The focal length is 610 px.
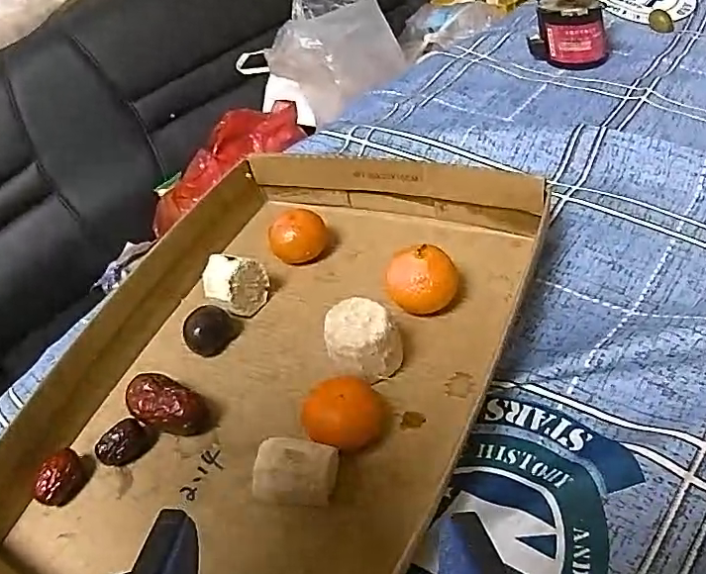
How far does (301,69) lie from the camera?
838 mm

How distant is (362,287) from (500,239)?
0.279 ft

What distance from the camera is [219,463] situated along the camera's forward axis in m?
0.269

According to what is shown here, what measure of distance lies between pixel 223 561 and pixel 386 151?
11.87 inches

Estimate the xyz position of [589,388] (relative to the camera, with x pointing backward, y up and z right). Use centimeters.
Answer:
(-25.9, -4.4, 10.8)

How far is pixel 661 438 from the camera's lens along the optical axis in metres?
0.228

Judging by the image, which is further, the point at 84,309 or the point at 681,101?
the point at 84,309

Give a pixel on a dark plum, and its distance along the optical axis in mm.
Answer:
(211, 330), 314 mm

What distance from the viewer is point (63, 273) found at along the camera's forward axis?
1048 millimetres

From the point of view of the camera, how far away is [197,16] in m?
1.079

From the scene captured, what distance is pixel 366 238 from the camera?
14.50 inches

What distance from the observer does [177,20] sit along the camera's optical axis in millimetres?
1067

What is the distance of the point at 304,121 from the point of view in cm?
90.5

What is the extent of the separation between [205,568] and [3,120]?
1036 mm

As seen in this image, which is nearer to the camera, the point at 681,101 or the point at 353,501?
the point at 353,501

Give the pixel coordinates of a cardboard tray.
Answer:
(523, 268)

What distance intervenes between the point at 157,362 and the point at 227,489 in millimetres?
102

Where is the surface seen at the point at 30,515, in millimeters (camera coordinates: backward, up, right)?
(-270, -116, -169)

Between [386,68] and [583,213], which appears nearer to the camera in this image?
[583,213]
